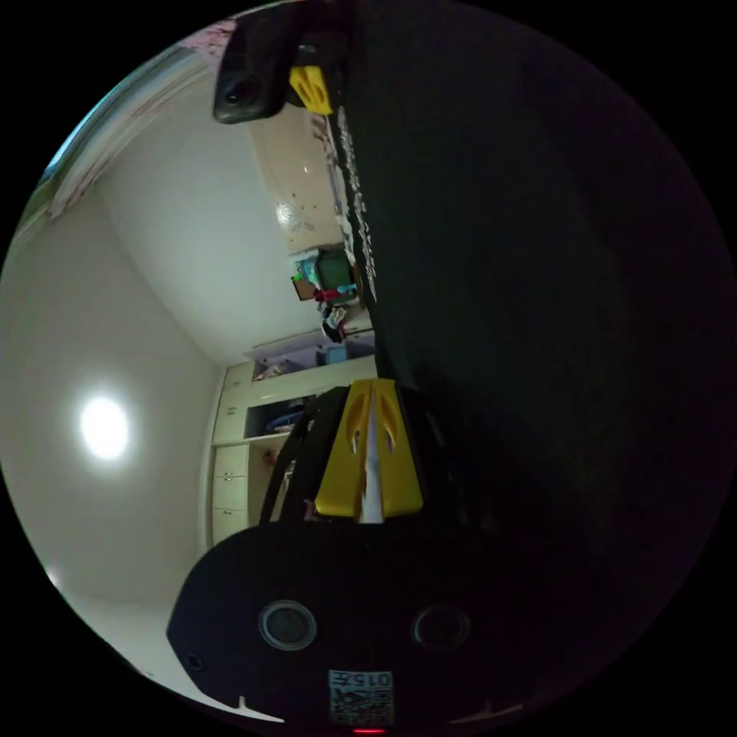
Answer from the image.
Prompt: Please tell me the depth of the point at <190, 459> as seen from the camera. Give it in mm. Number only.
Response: 2202

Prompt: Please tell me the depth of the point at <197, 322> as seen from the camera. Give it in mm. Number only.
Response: 2590

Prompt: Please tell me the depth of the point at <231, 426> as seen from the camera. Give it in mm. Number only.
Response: 2759

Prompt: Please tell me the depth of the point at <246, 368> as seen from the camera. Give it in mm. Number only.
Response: 3343

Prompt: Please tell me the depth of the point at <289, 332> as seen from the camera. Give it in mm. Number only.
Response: 3180

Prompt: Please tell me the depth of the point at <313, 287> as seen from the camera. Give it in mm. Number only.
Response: 2532

